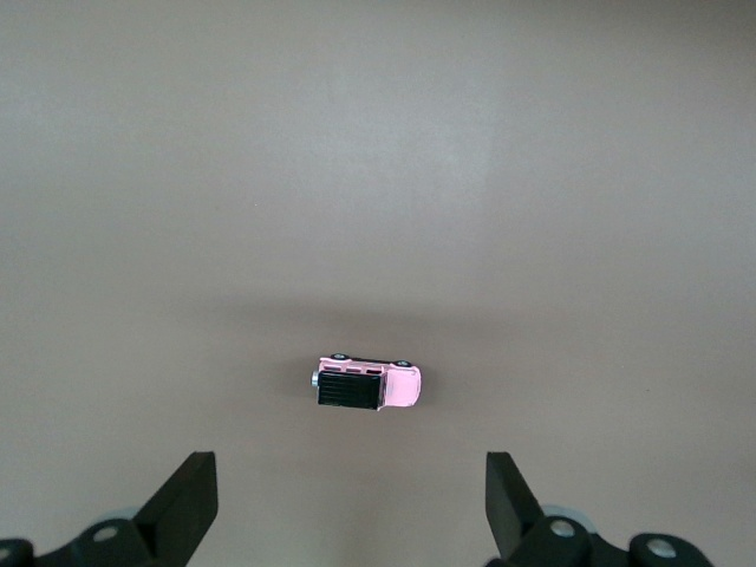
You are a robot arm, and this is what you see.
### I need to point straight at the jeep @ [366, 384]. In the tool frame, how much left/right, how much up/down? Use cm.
0.8 centimetres left, then 8.2 centimetres down.

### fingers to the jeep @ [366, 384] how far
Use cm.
37.4 centimetres.

